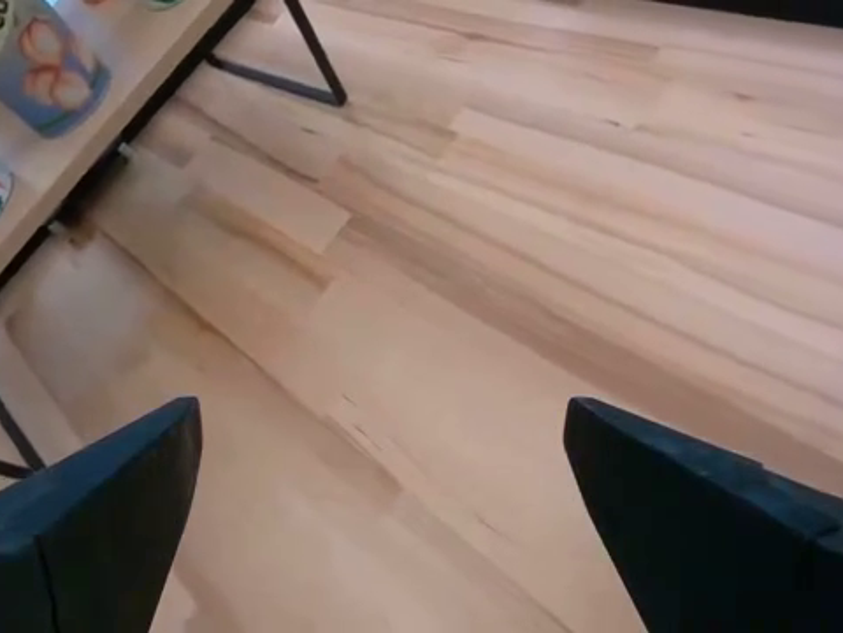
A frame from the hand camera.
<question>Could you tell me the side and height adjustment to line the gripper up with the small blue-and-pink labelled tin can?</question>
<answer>The move is 20.1 centimetres left and 9.2 centimetres up.</answer>
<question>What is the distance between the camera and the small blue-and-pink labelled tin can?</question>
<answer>The small blue-and-pink labelled tin can sits about 32.6 centimetres away.</answer>
